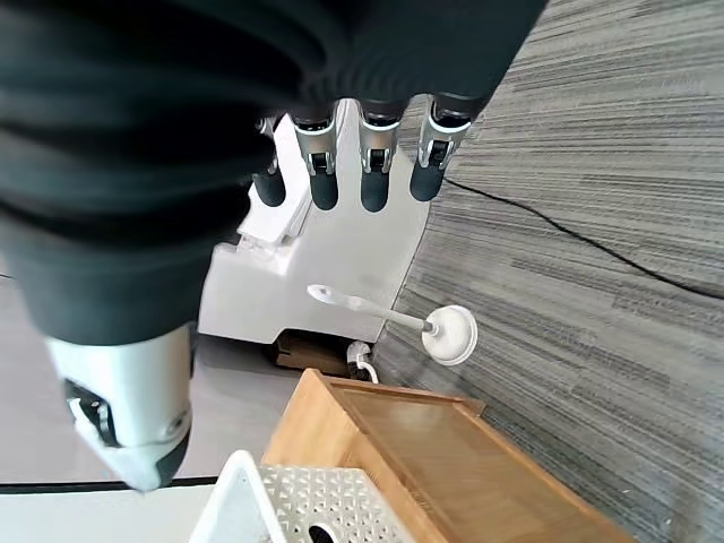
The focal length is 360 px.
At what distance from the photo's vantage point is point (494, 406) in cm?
69.4

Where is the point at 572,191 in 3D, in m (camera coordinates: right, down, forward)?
(0.442, -0.187, 0.685)

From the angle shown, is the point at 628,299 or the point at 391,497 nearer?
the point at 391,497

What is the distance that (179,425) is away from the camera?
9.1 centimetres

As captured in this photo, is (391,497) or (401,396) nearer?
(391,497)

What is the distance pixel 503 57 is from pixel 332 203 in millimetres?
113

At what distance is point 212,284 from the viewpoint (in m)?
0.672

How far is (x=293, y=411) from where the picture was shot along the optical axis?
0.509 metres

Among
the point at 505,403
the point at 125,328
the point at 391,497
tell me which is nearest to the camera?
the point at 125,328

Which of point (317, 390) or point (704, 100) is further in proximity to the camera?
point (704, 100)

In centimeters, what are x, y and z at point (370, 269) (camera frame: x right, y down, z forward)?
(6.7, -4.8, 87.9)

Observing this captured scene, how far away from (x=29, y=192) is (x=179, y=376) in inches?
1.86

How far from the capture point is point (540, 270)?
27.35 inches

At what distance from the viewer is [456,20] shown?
0.064 meters

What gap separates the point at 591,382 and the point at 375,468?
17.60 inches

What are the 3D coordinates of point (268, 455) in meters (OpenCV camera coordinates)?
(-0.113, 0.250, 0.537)

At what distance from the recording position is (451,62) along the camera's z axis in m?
0.074

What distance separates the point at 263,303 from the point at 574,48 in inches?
33.68

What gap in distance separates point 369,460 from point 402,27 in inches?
14.45

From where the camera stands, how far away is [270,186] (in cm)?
15.9

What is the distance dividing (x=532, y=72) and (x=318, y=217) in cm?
60.1

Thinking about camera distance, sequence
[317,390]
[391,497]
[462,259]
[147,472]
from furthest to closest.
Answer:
[462,259]
[317,390]
[391,497]
[147,472]

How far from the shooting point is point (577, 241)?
2.159 feet
